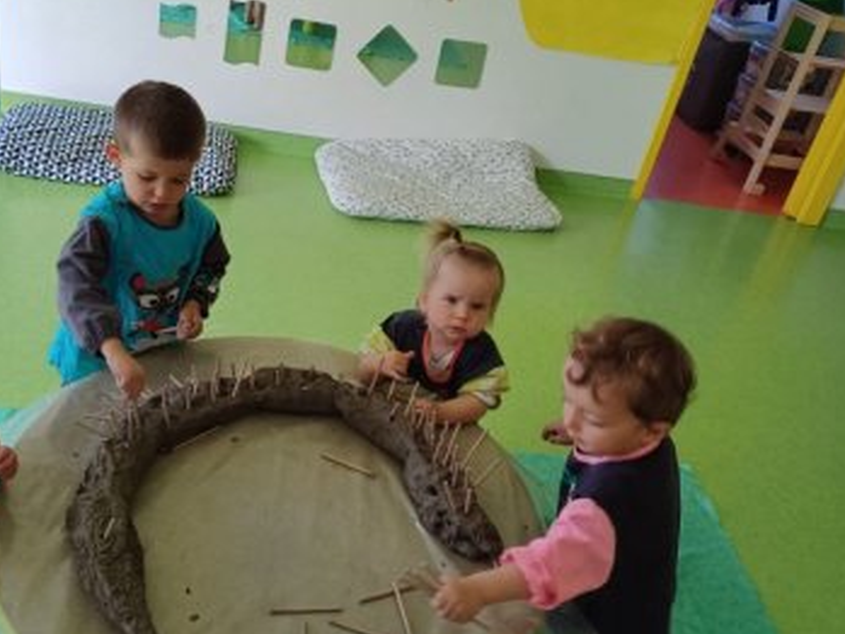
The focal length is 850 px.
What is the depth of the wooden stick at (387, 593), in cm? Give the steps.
Edge pixels: (363, 605), (416, 581)
Physical size ≈ 7.8 cm
Size in pixels = √((416 - 363)² + (605 - 581)²) = 58 px
Depth = focal length × physical size / size in pixels = 850 × 7.8 / 58 = 114.3 cm
